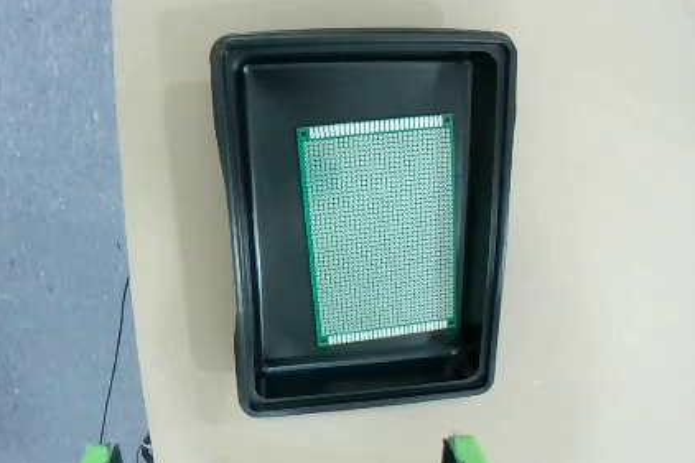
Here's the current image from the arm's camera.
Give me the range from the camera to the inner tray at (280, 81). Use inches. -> 10.7 in
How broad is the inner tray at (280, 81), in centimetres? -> 13.2 cm
